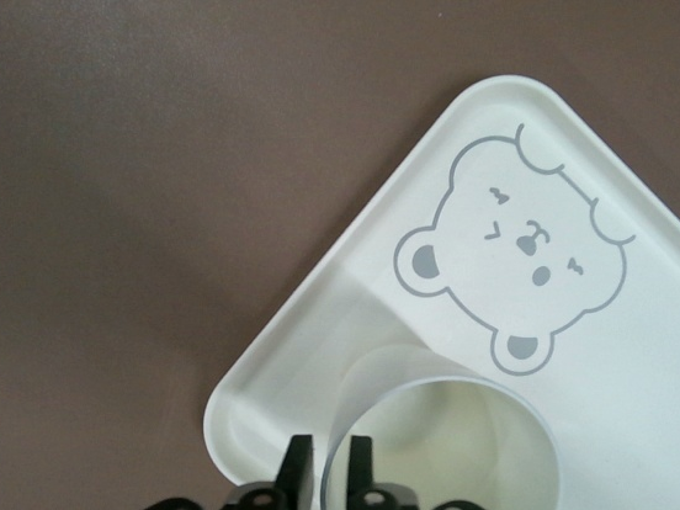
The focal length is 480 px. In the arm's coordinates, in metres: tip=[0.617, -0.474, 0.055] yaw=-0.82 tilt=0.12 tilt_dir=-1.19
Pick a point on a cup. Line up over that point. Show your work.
Cup: pixel (456, 436)
Going straight down, the gripper lands at: (329, 481)
Gap right in the image ≈ 0.058 m
Gap up in the image ≈ -0.005 m (measured in the arm's xy plane; from this camera angle, the point appears above the landing spot)
Image right, in the arm's axes = (cos(yaw), sin(yaw)) = (cos(-0.82), sin(-0.82)) = (0.682, -0.731)
Image up, in the arm's axes = (-sin(yaw), cos(yaw)) = (0.731, 0.682)
Move = gap right × image right + gap up × image up = 0.058 × (0.682, -0.731) + (-0.005) × (0.731, 0.682) = (0.036, -0.046) m
New position = tip + move = (0.617, -0.474) + (0.036, -0.046) = (0.653, -0.520) m
Distance to move = √(0.036² + (-0.046)²) = 0.058 m
Lined up before moving (within 0.02 m)? 0.058 ≥ 0.02, so no
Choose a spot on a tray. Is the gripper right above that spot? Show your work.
Tray: pixel (611, 320)
Going straight down, the gripper lands at: (329, 481)
Gap right in the image ≈ 0.140 m
Gap up in the image ≈ 0.042 m
Image right, in the arm's axes = (cos(yaw), sin(yaw)) = (cos(-0.82), sin(-0.82)) = (0.682, -0.731)
Image up, in the arm's axes = (-sin(yaw), cos(yaw)) = (0.731, 0.682)
Move = gap right × image right + gap up × image up = 0.140 × (0.682, -0.731) + 0.042 × (0.731, 0.682) = (0.126, -0.074) m
New position = tip + move = (0.617, -0.474) + (0.126, -0.074) = (0.743, -0.548) m
Distance to move = √(0.126² + (-0.074)²) = 0.146 m
Lined up (within 0.02 m)? 0.146 ≥ 0.02, so no
